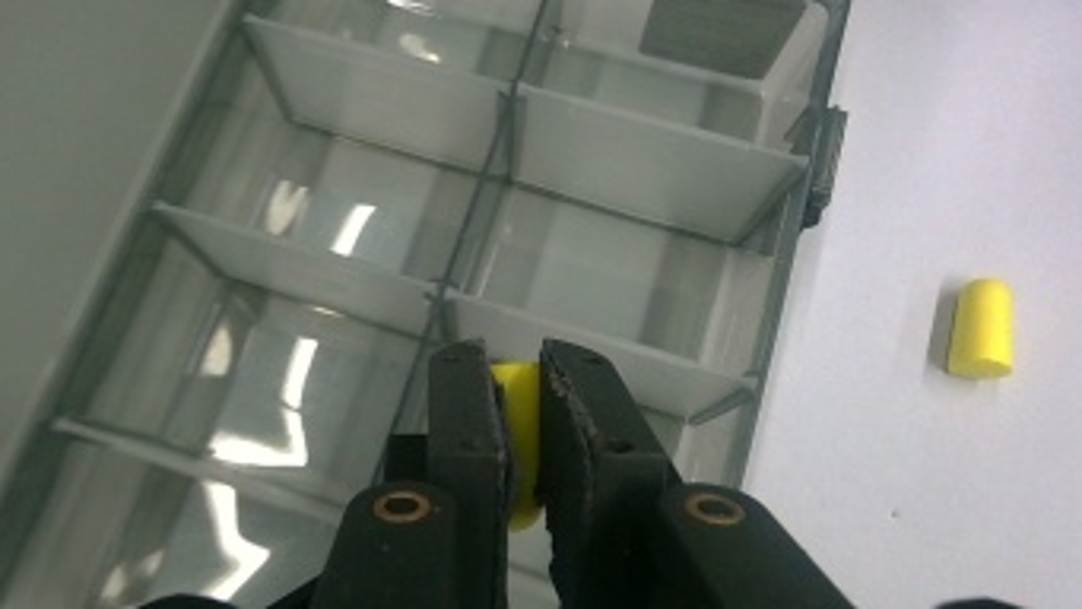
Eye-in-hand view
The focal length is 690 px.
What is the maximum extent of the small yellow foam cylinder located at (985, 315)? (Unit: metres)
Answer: 0.024 m
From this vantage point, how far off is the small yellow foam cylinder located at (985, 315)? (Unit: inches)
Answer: 6.4 in
